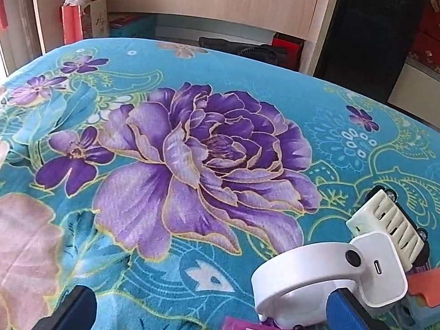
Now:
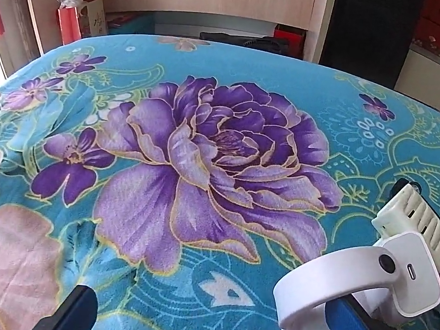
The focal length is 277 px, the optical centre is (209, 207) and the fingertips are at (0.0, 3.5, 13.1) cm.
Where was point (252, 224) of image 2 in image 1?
[236, 220]
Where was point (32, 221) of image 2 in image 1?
[35, 209]
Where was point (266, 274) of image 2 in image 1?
[245, 264]
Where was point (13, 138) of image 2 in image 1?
[19, 132]
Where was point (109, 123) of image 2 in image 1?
[109, 123]
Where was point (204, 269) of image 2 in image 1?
[191, 257]
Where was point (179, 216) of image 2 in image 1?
[170, 210]
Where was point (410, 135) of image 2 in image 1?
[393, 146]
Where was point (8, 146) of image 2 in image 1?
[14, 139]
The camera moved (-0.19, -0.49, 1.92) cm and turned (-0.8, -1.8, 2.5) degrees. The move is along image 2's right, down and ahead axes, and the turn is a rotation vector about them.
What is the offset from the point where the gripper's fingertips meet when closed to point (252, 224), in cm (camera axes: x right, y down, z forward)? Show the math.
Match in image 1: (236, 220)
Lens distortion: small
Corrected for the turn = (236, 220) rotated by (0.8, 1.8, -2.5) degrees = (245, 215)
Shift in y = 215 − 224 = -9 px, too small to triangulate
Depth by eye ≈ 16.8 cm
Right of the camera = (x − centre x) × depth ÷ focal length = (252 − 209) × 16.8 ÷ 277 = 2.6 cm
Down from the camera = (y − centre y) × depth ÷ focal length = (224 − 207) × 16.8 ÷ 277 = 1.0 cm
Offset = (right, down, depth) − fingertips = (2.6, 1.0, 16.8) − (0.0, 3.5, 13.1) = (2.6, -2.5, 3.7) cm
Would closing now pinch that exact spot? no
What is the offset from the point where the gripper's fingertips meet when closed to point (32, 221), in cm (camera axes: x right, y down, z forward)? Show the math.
Match in image 1: (35, 209)
Lens distortion: too large to triangulate
Depth by eye ≈ 15.9 cm
Right of the camera ≈ -11.9 cm
Down from the camera ≈ 0.9 cm
Offset = (right, down, depth) − fingertips = (-11.9, 0.9, 15.9) − (0.0, 3.5, 13.1) = (-11.9, -2.6, 2.8) cm
Would closing now pinch that exact spot? no
